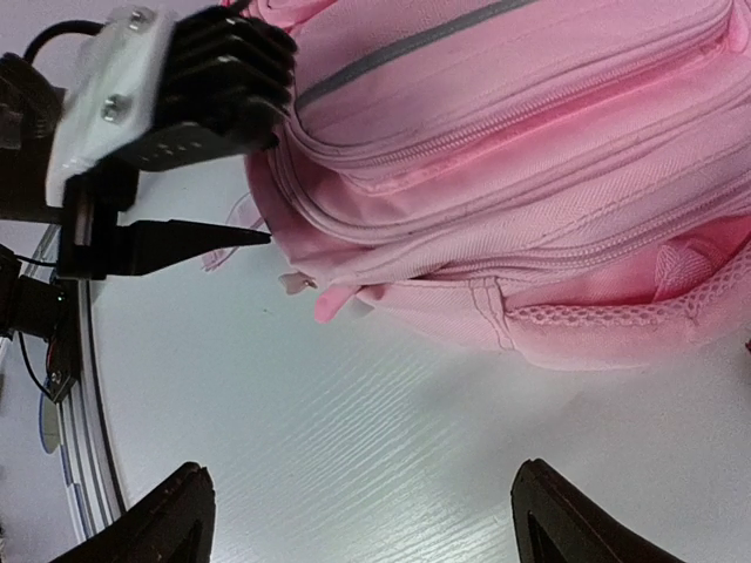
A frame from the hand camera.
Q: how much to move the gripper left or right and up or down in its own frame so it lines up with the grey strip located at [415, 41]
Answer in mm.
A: 19 millimetres to the right, 112 millimetres up
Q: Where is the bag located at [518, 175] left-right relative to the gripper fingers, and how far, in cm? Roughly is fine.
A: 5 centimetres to the right
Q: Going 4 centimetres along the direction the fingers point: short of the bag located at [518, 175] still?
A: yes
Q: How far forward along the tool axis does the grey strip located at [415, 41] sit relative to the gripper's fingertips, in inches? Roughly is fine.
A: roughly 5 inches
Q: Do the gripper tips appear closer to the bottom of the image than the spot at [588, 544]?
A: no
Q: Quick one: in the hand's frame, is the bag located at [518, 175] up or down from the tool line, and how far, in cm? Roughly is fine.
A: 6 centimetres up
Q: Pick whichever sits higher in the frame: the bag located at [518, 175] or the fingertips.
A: the bag located at [518, 175]
